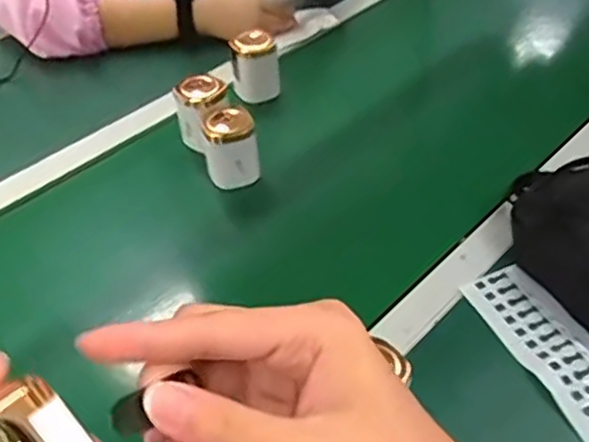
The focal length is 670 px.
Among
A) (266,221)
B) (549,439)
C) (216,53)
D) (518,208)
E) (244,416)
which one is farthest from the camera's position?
(216,53)

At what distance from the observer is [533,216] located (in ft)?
2.148

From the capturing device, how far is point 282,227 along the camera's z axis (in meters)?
0.801

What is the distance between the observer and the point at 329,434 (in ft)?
0.787

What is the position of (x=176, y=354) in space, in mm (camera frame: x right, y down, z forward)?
(-43, 51, 252)

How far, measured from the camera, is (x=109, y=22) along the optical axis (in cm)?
99.7

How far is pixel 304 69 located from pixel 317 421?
3.382 feet

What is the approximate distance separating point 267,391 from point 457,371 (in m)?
0.358

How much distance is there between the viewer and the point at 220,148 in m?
0.759

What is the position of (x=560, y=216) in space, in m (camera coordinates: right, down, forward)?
(0.260, -0.004, 0.634)

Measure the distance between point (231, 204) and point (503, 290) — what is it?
0.320m

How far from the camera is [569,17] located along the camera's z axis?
4.752 ft

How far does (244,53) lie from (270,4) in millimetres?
167

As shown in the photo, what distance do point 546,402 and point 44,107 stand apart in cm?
73.6

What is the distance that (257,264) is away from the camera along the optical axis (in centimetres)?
79.3

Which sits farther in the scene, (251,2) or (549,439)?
(251,2)

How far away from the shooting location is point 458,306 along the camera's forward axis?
0.630 meters

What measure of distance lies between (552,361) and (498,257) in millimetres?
133

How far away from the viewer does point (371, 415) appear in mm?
246

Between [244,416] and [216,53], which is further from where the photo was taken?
[216,53]

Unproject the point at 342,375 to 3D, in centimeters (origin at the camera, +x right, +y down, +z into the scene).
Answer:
(1.9, 6.0, 25.2)

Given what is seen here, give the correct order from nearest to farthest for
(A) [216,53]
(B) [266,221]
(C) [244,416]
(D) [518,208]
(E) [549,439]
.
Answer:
(C) [244,416]
(E) [549,439]
(D) [518,208]
(B) [266,221]
(A) [216,53]

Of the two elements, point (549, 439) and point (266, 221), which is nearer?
point (549, 439)
